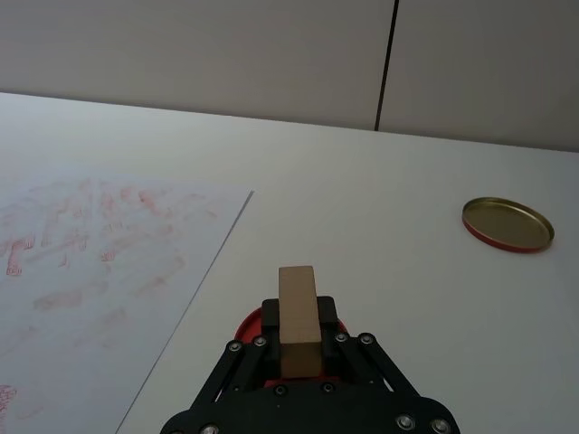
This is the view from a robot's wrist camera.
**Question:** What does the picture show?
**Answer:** A black gripper grasps a wooden block above a round red object on a white table, with red-marked paper on the left and a round gold lid with a red rim on the right.

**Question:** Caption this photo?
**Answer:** A black gripper holds a wooden block over a white table beside a sheet of paper with red marks.

**Question:** Tell me the distance between the camera and the spot at pixel (291, 245).
**Answer:** 10.6 inches

**Question:** Range to the stamp at (298, 308)?
**Answer:** 6.1 inches

**Question:** What is the distance between the spot at pixel (475, 98) and the spot at pixel (118, 106), measured point to point?
**Answer:** 17.3 inches

**Question:** In the actual world, the stamp at (298, 308) is how far from the spot at pixel (65, 399)?
**Answer:** 5.1 inches

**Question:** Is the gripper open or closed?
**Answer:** The gripper is closed around a wooden block.

